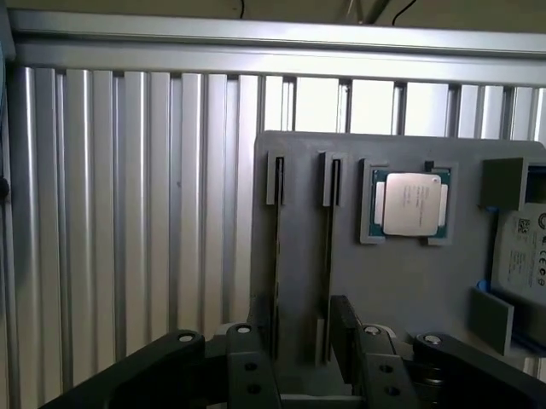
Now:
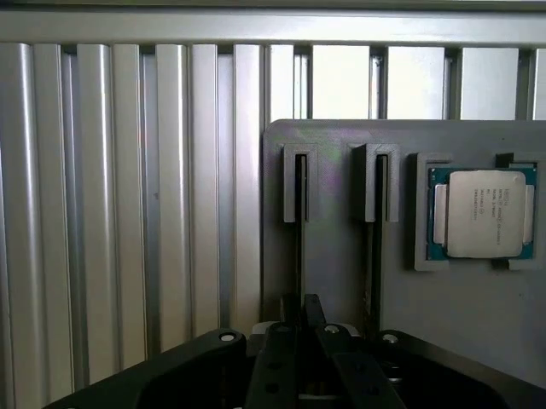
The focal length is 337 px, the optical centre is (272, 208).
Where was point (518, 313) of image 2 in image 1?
[437, 277]
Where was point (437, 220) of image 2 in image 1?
[377, 207]
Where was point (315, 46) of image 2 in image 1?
[298, 77]
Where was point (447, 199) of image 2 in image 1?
[384, 193]
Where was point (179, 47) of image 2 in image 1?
[199, 75]
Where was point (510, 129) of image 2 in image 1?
[435, 143]
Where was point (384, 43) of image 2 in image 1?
[349, 77]
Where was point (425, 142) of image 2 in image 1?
[371, 151]
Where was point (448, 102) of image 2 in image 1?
[394, 121]
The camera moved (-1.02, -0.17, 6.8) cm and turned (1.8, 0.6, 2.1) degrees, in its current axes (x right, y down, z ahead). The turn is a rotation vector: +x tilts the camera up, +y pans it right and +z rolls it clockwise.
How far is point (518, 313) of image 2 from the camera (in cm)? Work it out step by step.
Match in image 1: (437, 277)
Lens distortion: small
Corrected for the turn = (437, 277) rotated by (-1.8, -0.6, -2.1) degrees = (436, 282)
Parallax in x = 436 − 518 = -82 px
Pixels from centre = 436 − 272 = 164 px
Depth = (focal length × move right − pixels from centre × move ahead) ÷ parallax = (337 × (-1.02) − 164 × 6.8) ÷ (-82) = (-343.74 − 1115.2) ÷ (-82) = -1458.94 ÷ (-82) = 17.8 cm
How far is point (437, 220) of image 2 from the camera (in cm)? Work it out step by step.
Match in image 1: (377, 207)
Lens distortion: small
Corrected for the turn = (377, 207) rotated by (-1.8, -0.6, -2.1) degrees = (373, 214)
Parallax in x = 373 − 437 = -64 px
Pixels from centre = 373 − 272 = 101 px
Depth = (focal length × move right − pixels from centre × move ahead) ÷ parallax = (337 × (-1.02) − 101 × 6.8) ÷ (-64) = (-343.74 − 686.8) ÷ (-64) = -1030.54 ÷ (-64) = 16.1 cm
